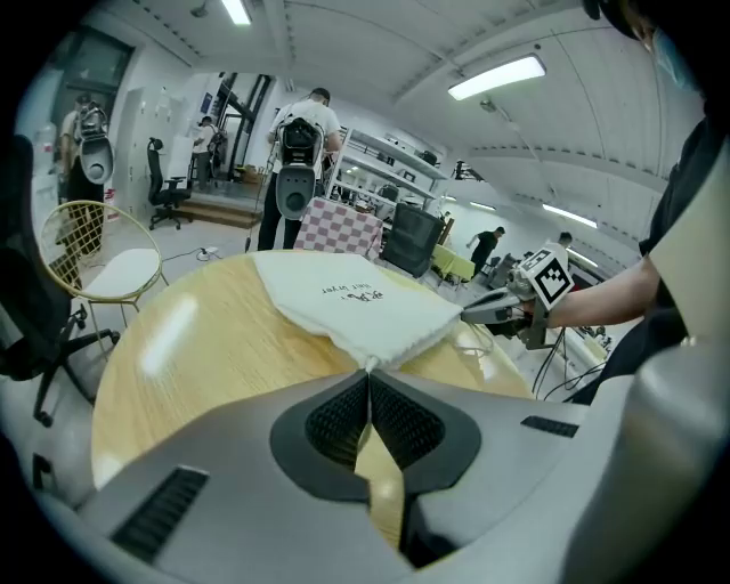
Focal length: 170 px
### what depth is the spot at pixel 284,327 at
roughly 0.18 m

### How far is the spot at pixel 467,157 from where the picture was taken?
roughly 3.05 m

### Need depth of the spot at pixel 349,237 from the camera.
roughly 1.44 m

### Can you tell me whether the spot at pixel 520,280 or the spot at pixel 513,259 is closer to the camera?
the spot at pixel 520,280

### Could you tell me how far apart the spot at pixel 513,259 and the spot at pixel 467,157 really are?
roughly 3.71 m

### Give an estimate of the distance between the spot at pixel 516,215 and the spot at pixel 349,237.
roughly 6.31 m

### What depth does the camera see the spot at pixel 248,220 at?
roughly 2.24 m

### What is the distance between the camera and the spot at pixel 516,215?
roughly 4.43 m

